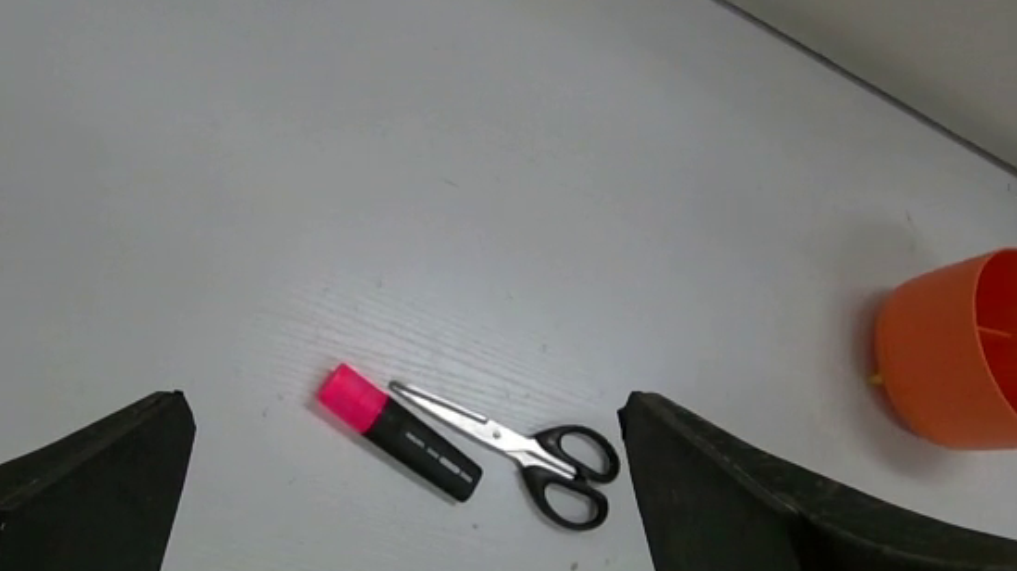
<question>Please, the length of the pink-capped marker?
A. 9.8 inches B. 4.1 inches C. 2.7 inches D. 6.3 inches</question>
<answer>B.</answer>
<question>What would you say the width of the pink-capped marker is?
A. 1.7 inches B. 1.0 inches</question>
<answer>B.</answer>
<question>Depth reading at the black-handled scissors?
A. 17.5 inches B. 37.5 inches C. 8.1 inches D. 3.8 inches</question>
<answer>A.</answer>
